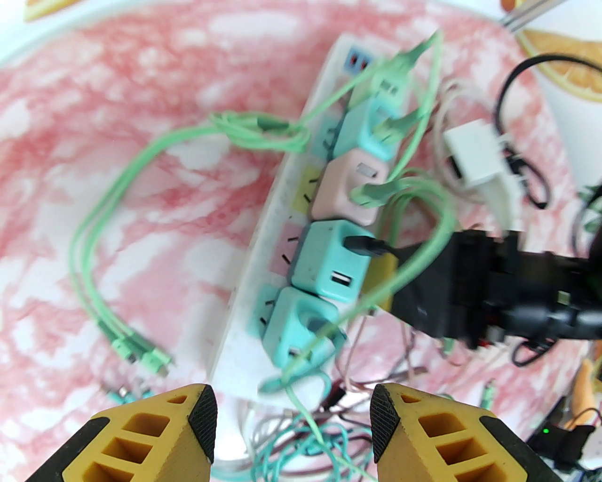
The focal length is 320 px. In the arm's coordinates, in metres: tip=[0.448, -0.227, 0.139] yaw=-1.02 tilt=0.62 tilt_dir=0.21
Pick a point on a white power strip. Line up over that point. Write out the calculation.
White power strip: pixel (235, 325)
Spot straight below the gripper: (237, 334)
Error right in the picture ≈ -0.001 m
Error up in the picture ≈ 0.006 m
Picture right, in the arm's axes = (cos(yaw), sin(yaw)) = (cos(-1.02), sin(-1.02)) = (0.523, -0.852)
Picture up, in the arm's axes = (-sin(yaw), cos(yaw)) = (0.852, 0.523)
Move = error right · picture right + error up · picture up = -0.001 · (0.523, -0.852) + 0.006 · (0.852, 0.523) = (0.005, 0.004) m
Goal = tip + move = (0.448, -0.227) + (0.005, 0.004) = (0.453, -0.223) m
Distance to move = √(0.005² + 0.004²) = 0.006 m
Lined up before moving (within 0.02 m)? 0.006 < 0.02, so yes
